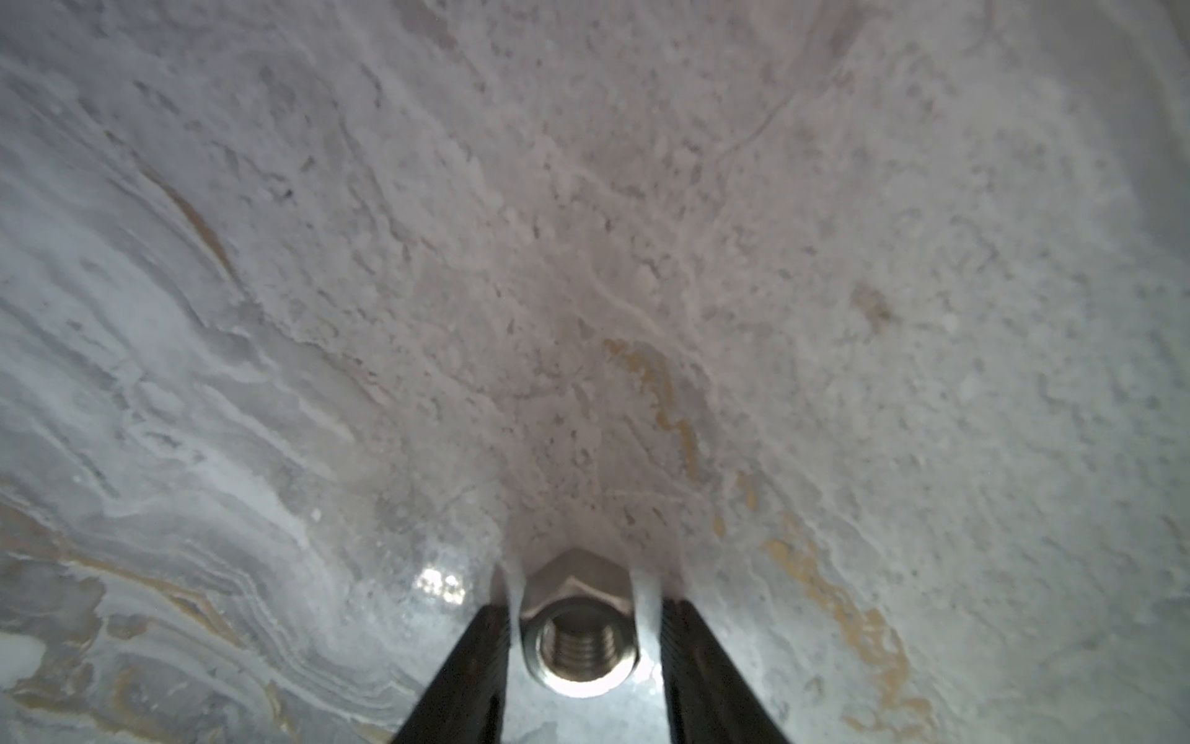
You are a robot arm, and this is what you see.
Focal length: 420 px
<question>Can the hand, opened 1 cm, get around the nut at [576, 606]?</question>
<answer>no</answer>
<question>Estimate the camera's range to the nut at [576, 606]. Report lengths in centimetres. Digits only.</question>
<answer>9</answer>
